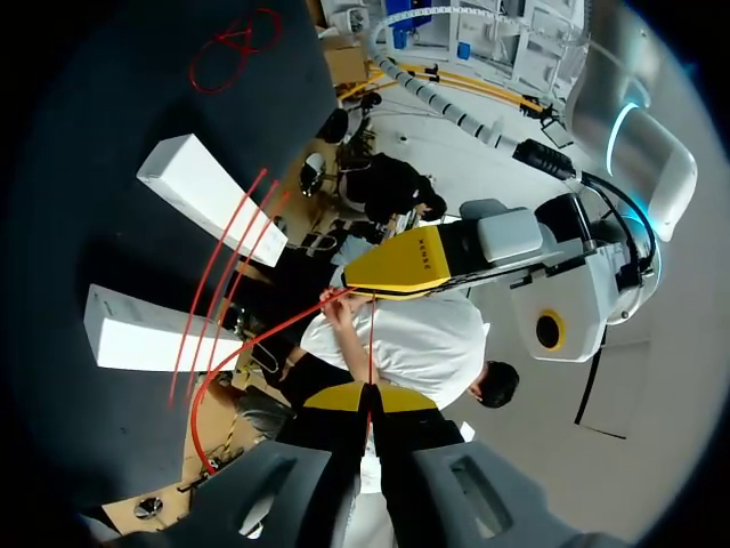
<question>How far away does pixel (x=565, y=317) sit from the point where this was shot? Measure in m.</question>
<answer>0.109 metres.</answer>
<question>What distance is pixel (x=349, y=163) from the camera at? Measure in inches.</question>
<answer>63.9 inches.</answer>
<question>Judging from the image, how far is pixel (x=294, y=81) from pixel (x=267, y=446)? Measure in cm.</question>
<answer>58.4 centimetres.</answer>
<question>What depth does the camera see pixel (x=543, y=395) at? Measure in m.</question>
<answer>1.650 metres.</answer>
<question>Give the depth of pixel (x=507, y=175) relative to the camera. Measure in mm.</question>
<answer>2381 millimetres.</answer>
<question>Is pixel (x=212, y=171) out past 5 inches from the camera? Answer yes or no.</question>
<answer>Yes.</answer>
